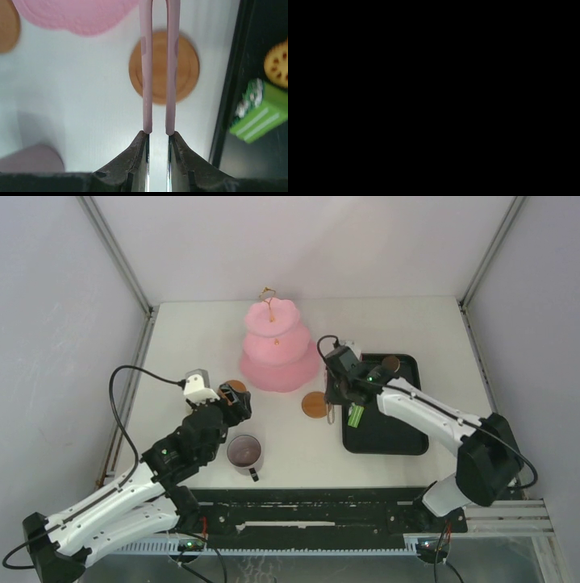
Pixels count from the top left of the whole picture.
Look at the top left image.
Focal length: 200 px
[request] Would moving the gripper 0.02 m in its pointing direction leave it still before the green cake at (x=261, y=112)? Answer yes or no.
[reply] yes
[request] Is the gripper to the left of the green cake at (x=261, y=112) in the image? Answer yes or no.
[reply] yes
